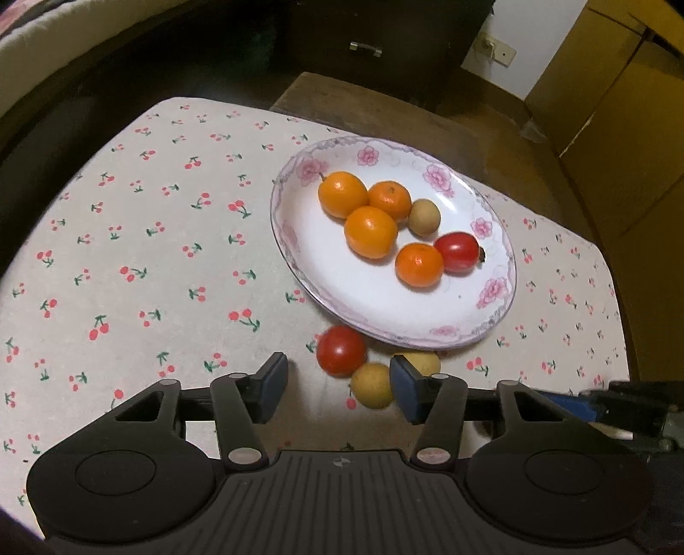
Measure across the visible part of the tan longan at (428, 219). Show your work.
Physical size ~ 2.5 cm
Edge pixels: (409, 214), (440, 223)
Apparent size = sqrt((440 - 409)**2 + (223 - 214)**2) = 32 px
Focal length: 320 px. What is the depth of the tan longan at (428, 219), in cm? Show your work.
Distance = focal length * physical size / apparent size = 320 * 2.5 / 32 = 25.0 cm
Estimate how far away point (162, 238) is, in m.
0.193
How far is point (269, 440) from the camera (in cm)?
15.5
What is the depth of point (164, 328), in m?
0.166
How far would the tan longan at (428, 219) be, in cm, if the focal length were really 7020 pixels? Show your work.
Distance = focal length * physical size / apparent size = 7020 * 2.5 / 32 = 548.4 cm
